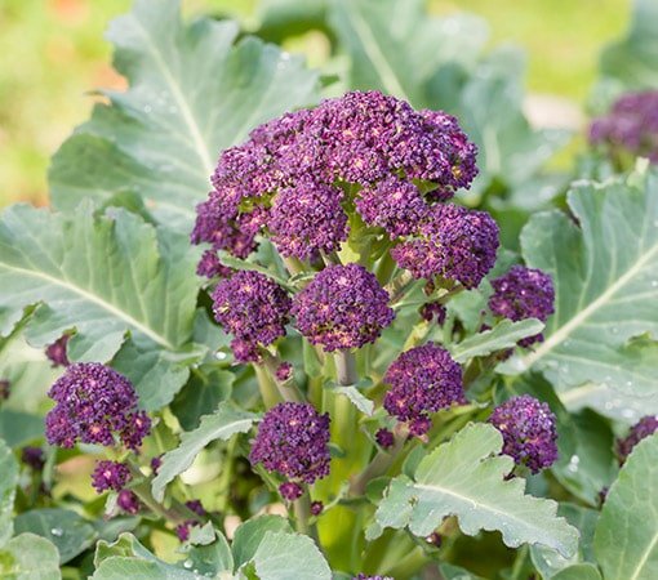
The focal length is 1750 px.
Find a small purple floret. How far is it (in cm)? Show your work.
Location: (450, 246)
Edge pixels: (394, 257), (497, 236)
Size in the image = √((497 - 394)² + (257 - 236)²) = 105 px
Real size ≈ 3.9 cm
Distance from the camera = focal length · real size / size in the image = 1750 · 3.9 / 105 = 65.0 cm
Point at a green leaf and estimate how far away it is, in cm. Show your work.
Location: (474, 495)
Edge pixels: (396, 477), (577, 531)
Size in the image = √((577 - 396)² + (531 - 477)²) = 189 px
Real size ≈ 6.9 cm
Distance from the camera = focal length · real size / size in the image = 1750 · 6.9 / 189 = 63.9 cm
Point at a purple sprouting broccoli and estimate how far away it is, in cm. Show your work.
Location: (333, 174)
Edge pixels: (199, 213), (472, 143)
Size in the image = √((472 - 199)² + (213 - 143)²) = 282 px
Real size ≈ 10.5 cm
Distance from the camera = focal length · real size / size in the image = 1750 · 10.5 / 282 = 65.2 cm
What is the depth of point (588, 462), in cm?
80.1
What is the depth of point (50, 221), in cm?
76.0
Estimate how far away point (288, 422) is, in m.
0.65
